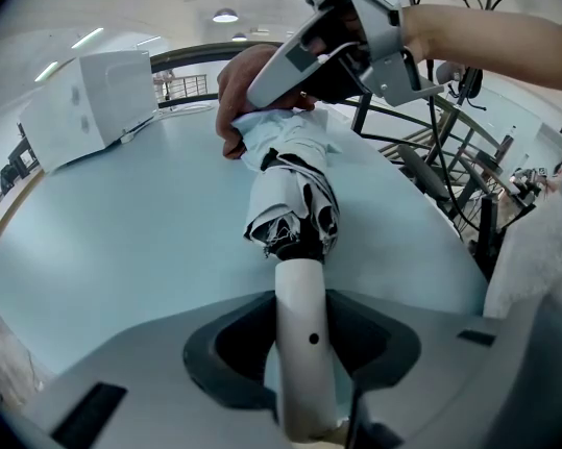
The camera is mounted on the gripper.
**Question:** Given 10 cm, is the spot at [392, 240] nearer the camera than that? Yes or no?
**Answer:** No.

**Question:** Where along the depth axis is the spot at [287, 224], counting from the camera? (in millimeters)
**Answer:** Looks like 100 mm.

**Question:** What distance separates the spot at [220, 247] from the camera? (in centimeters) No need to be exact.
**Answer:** Roughly 14 cm.

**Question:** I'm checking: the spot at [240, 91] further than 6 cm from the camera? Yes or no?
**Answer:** Yes.

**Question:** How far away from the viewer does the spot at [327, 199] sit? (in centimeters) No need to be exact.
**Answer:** That's 10 cm.

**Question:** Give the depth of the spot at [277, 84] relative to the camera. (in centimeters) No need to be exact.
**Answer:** Its depth is about 10 cm.

